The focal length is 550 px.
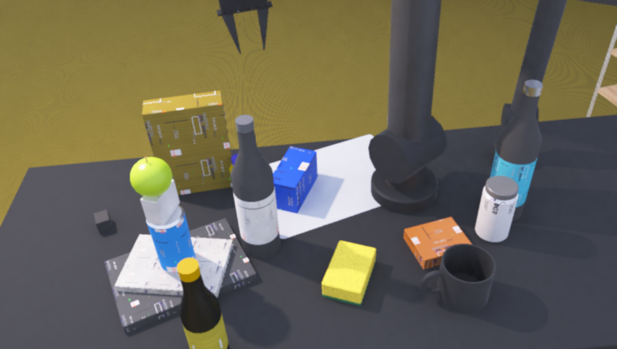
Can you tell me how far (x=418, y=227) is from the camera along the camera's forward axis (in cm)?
108.4

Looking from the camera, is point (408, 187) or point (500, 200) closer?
point (500, 200)

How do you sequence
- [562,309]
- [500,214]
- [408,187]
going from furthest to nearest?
1. [408,187]
2. [500,214]
3. [562,309]

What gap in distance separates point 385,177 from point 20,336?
74.1 centimetres

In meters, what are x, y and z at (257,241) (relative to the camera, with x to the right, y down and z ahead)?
(-0.096, 0.127, 1.042)

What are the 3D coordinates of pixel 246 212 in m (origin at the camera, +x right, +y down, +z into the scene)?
(-0.113, 0.070, 0.999)

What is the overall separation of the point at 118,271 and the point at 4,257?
0.262 meters

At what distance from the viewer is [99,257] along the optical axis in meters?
1.096

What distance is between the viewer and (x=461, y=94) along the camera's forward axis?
8.898 feet

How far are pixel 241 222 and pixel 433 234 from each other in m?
0.373

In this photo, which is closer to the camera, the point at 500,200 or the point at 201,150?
the point at 500,200

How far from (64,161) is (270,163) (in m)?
1.500

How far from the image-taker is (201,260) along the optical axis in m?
1.034

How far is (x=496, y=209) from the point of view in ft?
3.352

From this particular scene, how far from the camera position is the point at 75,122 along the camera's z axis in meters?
2.668

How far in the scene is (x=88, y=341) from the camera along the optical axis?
0.944 metres

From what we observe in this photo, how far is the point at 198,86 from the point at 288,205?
1889mm

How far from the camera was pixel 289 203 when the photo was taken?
1154mm

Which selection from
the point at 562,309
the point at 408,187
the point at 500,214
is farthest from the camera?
the point at 408,187

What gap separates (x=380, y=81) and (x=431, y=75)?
1.877 m

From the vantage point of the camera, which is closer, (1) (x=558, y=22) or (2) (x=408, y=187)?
(1) (x=558, y=22)

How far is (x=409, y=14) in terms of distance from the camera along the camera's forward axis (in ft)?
3.001

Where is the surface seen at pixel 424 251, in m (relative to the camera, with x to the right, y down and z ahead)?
(0.219, 0.145, 1.036)
